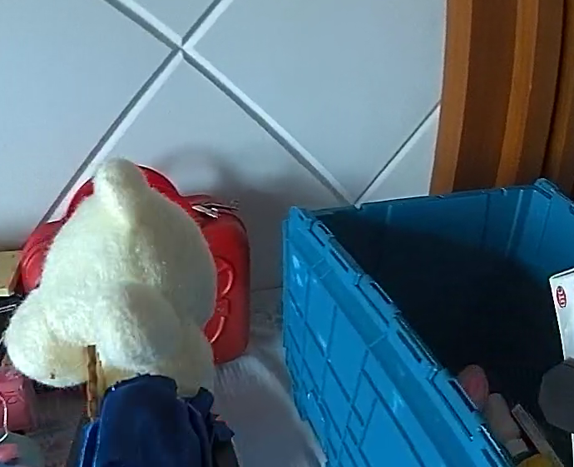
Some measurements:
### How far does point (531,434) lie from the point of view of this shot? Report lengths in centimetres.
59.7 centimetres

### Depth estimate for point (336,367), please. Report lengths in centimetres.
45.8 centimetres

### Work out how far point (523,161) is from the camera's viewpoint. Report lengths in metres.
0.868 metres

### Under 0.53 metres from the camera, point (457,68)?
no

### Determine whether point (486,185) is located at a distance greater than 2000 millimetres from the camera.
no

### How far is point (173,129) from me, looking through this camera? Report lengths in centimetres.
72.1 centimetres

